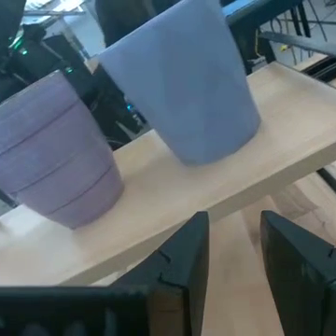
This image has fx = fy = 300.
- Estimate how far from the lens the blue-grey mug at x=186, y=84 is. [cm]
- 18.5 cm.
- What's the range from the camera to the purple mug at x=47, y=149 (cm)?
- 21.2 cm.
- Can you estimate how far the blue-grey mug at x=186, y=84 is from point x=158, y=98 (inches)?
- 0.8 in.
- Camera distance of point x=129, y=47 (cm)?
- 17.8 cm.
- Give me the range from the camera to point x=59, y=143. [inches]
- 8.5 in.
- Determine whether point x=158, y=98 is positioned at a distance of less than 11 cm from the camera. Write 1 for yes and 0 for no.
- 0
